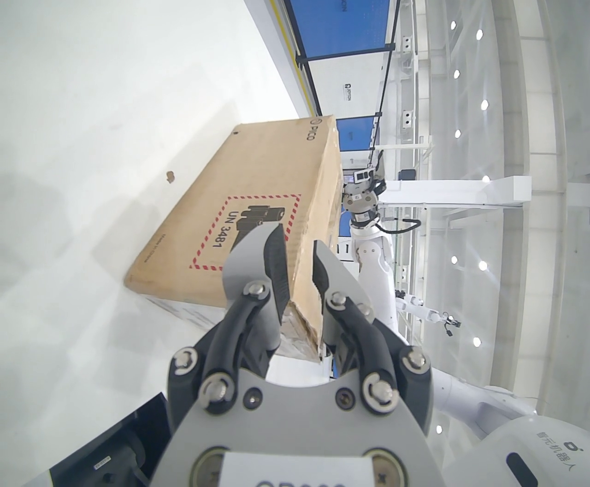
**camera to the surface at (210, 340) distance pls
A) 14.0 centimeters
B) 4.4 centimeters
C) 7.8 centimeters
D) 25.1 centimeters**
C)

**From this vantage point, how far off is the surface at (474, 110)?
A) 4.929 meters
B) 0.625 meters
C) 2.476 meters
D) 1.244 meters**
A)

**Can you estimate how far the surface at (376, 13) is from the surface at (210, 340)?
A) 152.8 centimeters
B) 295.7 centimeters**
B)

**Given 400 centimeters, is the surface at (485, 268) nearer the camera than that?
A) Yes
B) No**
B)

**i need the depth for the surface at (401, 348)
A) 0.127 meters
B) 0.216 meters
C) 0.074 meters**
C)

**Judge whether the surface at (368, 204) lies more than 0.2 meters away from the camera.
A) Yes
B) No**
A)

